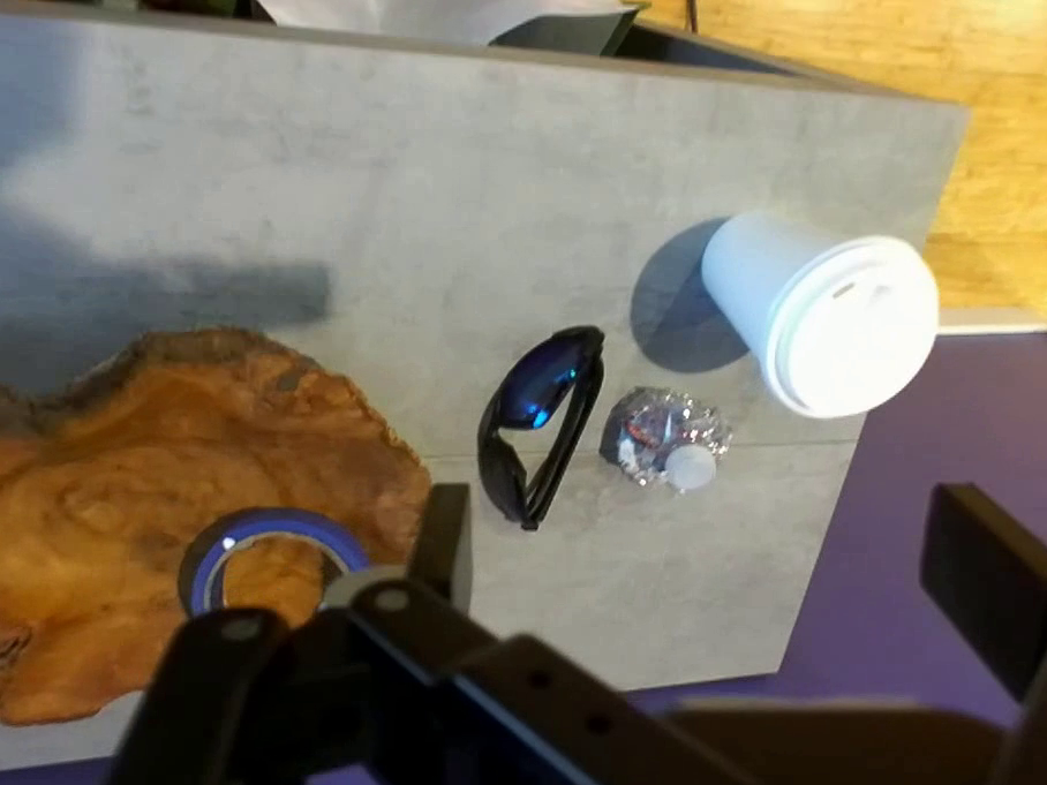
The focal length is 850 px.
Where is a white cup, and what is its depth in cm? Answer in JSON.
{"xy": [776, 288], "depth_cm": 39.6}
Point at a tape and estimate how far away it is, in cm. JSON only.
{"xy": [293, 526], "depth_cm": 47.9}
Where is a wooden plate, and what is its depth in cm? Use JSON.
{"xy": [87, 495], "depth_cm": 44.2}
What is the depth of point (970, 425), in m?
1.166
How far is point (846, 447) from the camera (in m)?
0.578
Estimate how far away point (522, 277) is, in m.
0.461
